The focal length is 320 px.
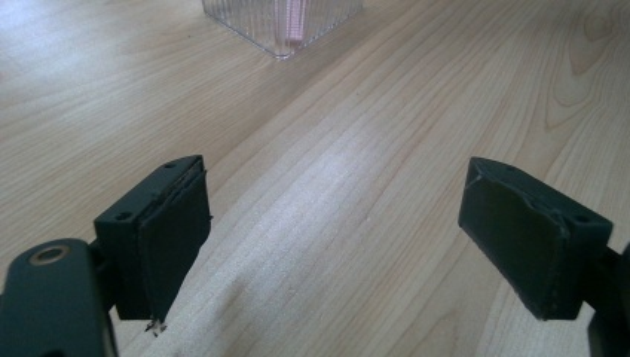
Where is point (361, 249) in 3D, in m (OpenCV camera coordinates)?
(0.022, 0.033, 0.148)

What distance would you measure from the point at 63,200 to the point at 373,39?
0.699 feet

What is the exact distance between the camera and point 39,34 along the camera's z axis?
0.204m

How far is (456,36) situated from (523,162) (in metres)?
0.118

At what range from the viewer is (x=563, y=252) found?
6.6cm

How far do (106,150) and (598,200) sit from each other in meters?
0.263

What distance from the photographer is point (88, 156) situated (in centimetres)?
16.0

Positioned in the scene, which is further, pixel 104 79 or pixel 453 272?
pixel 104 79

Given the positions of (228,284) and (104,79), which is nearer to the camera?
(228,284)

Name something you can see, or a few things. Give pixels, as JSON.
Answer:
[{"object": "clear square plastic cup", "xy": [287, 23]}]

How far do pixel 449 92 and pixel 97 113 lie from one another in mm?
212

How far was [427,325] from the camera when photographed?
13.2cm

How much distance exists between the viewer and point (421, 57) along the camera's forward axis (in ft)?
0.747

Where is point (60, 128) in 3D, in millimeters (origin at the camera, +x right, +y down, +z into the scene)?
(-133, -26, 168)

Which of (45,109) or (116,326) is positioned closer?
(116,326)

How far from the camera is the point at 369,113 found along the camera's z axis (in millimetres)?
194

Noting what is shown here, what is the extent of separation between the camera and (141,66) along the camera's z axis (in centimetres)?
19.8

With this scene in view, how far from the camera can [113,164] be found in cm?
15.9
